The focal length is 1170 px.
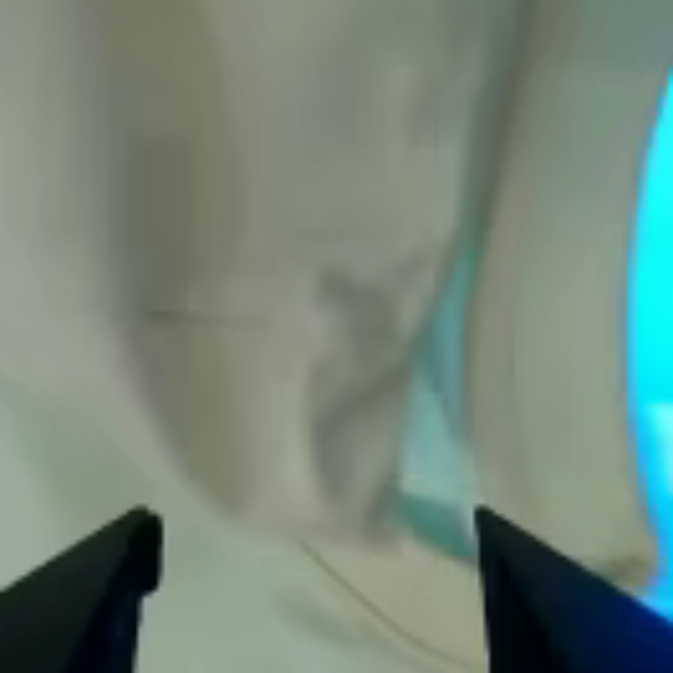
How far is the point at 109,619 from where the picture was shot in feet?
0.448

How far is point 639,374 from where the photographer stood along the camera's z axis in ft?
0.809

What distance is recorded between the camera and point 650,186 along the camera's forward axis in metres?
0.233

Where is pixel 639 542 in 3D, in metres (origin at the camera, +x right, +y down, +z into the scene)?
(0.067, 0.045, 0.258)

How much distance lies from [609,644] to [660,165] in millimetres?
132

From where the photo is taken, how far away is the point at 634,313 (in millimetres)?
243

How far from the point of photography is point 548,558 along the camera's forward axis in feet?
0.483

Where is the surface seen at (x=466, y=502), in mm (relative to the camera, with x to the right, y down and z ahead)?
(29, 37, 262)

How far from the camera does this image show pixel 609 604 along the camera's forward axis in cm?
13.3

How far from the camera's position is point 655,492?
0.834ft

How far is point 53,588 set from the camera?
13.1cm

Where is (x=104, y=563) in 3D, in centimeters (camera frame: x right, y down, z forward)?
(-2.8, 2.8, 14.0)

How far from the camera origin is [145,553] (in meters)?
0.156
